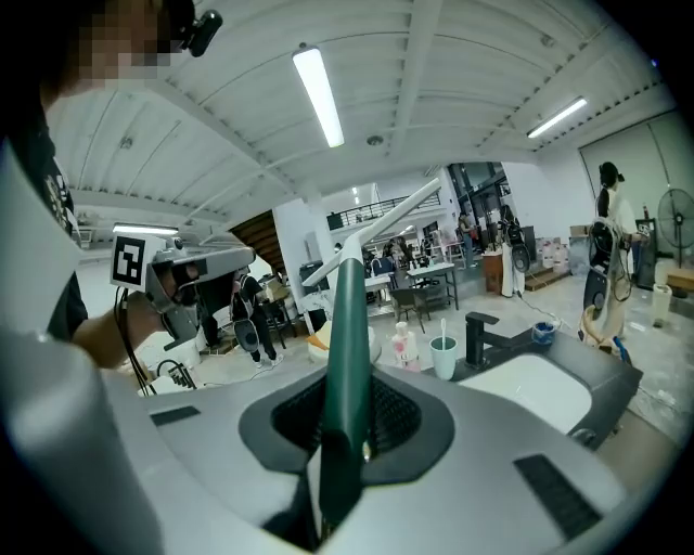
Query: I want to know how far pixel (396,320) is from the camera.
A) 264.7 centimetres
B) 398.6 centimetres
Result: A
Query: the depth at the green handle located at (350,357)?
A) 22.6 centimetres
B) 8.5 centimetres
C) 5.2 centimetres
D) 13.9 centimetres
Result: B
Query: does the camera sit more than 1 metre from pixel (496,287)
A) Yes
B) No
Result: A
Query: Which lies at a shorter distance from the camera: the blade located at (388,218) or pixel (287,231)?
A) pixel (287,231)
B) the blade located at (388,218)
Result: B
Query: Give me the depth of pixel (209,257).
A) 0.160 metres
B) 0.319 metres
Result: A
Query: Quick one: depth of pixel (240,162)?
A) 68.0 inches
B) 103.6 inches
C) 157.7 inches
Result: A
